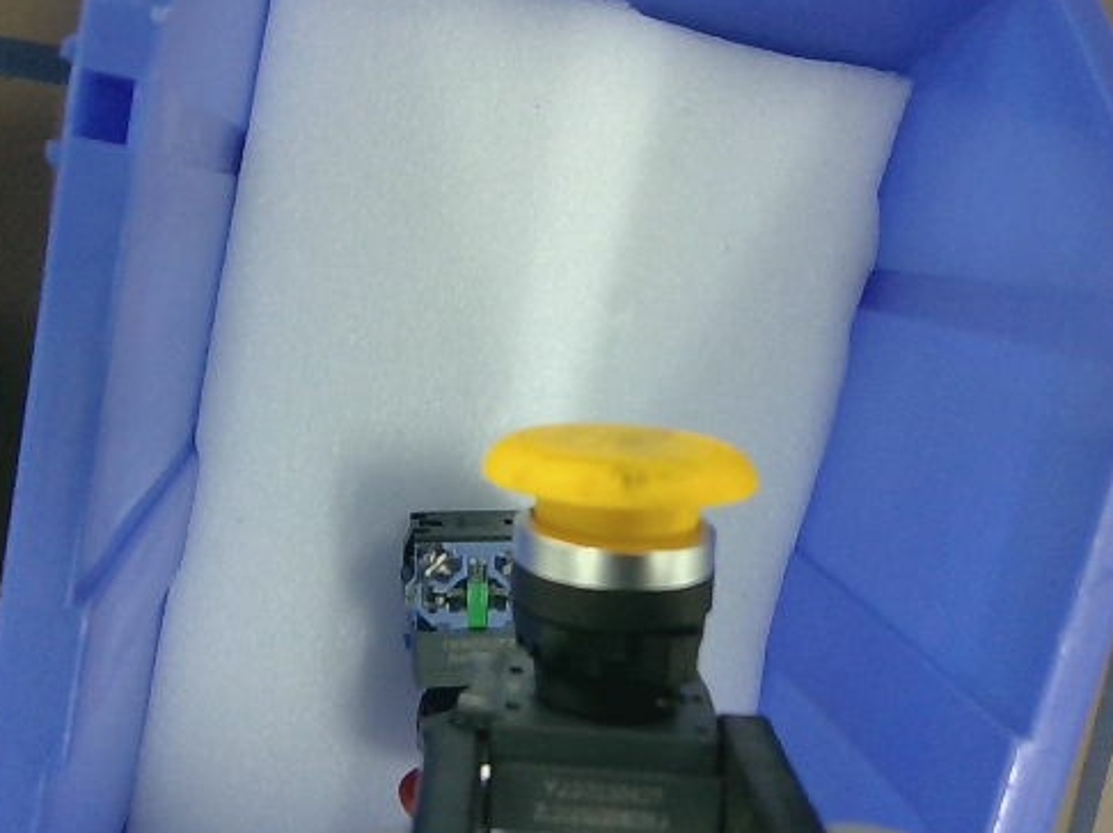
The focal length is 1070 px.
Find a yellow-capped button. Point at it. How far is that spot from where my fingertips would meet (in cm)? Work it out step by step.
Where the fingertips would meet: at (598, 779), depth ~ 16.0 cm
Yellow-capped button: at (630, 488), depth ~ 15.2 cm
Ahead = object depth - fingertip depth = 15.2 - 16.0 = -0.8 cm
Right of the fingertips ~ 0.4 cm
Down from the fingertips ~ -4.4 cm
Distance = sqrt(ahead**2 + right**2 + down**2) = sqrt((-0.8)**2 + 0.4**2 + (-4.4)**2) = 4.5 cm
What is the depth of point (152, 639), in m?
0.273
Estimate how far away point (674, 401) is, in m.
0.301
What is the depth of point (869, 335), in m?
0.296
